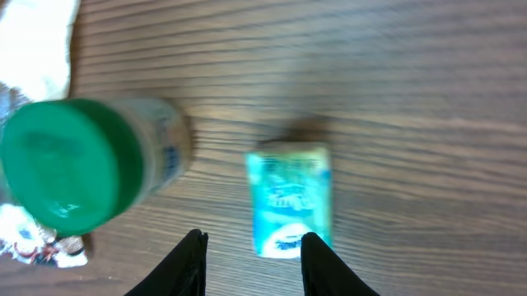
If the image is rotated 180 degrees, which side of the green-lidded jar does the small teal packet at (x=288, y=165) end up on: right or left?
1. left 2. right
1. left
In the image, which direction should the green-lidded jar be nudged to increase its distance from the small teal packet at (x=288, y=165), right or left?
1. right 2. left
2. left
